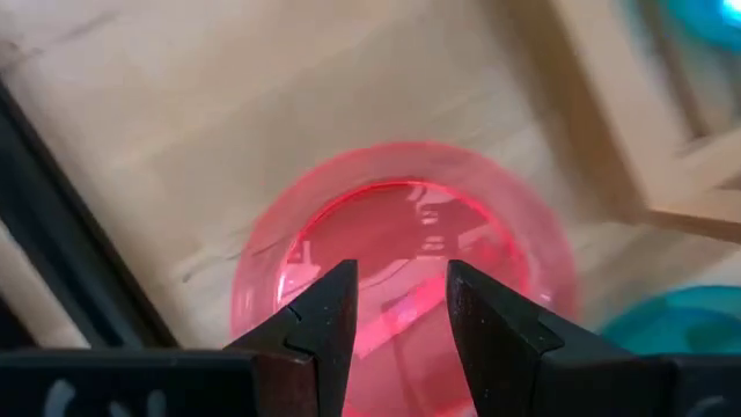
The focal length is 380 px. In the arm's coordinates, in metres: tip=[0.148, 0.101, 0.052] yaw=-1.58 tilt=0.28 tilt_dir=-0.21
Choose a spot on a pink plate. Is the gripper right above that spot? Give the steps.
Pink plate: at (398, 226)
Going straight down, the gripper lands at: (386, 240)
Error right in the picture ≈ 0.006 m
Error up in the picture ≈ 0.007 m
Picture right, in the arm's axes = (cos(yaw), sin(yaw)) = (cos(-1.58), sin(-1.58)) = (-0.009, -1.000)
Picture up, in the arm's axes = (-sin(yaw), cos(yaw)) = (1.000, -0.009)
Move = error right * picture right + error up * picture up = 0.006 * (-0.009, -1.000) + 0.007 * (1.000, -0.009) = (0.007, -0.006) m
Goal = tip + move = (0.148, 0.101) + (0.007, -0.006) = (0.155, 0.095) m
Length of the move = sqrt(0.007^2 + (-0.006)^2) = 0.009 m
Lined up (within 0.02 m)? 0.009 < 0.02, so yes
